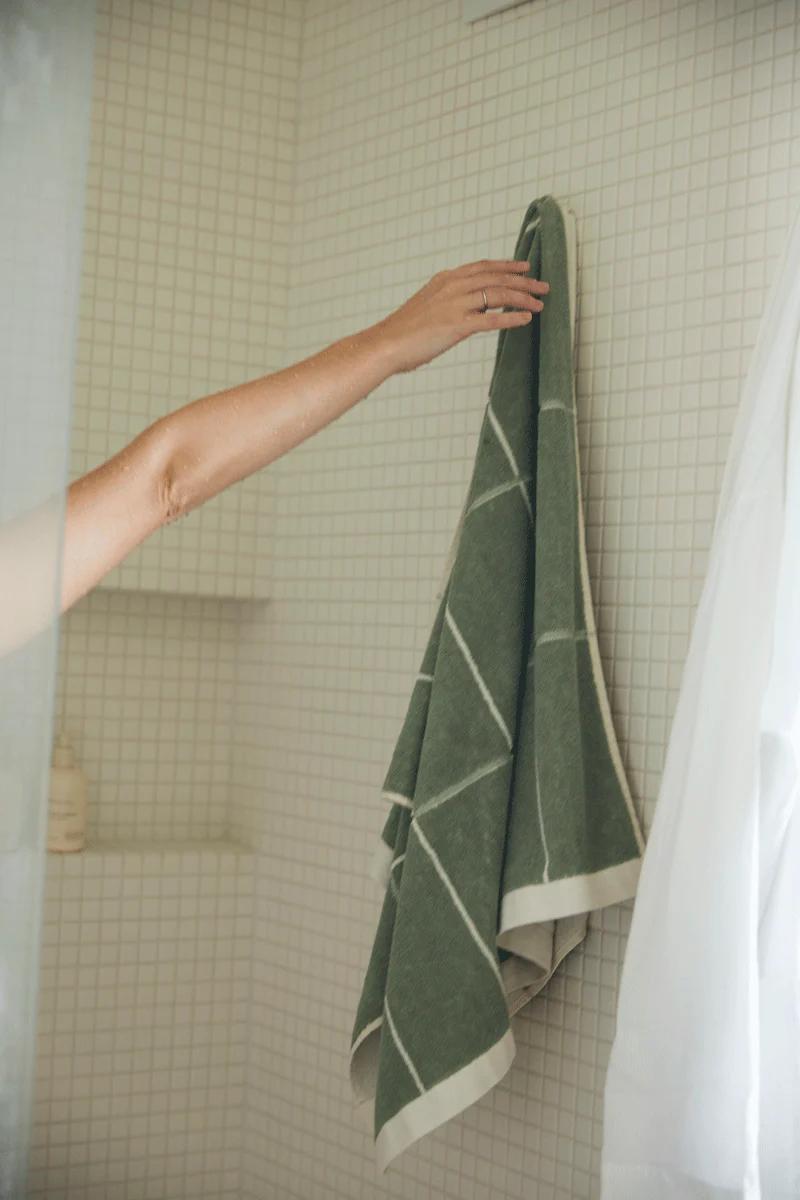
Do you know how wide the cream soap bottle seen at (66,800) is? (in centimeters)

4.9 centimeters.

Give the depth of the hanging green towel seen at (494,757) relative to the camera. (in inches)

93.4 inches.

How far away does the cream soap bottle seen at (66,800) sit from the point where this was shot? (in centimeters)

284.5 centimeters.

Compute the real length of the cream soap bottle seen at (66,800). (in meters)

0.157 meters.

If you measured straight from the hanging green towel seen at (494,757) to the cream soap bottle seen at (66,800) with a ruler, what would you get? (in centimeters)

72.3 centimeters.

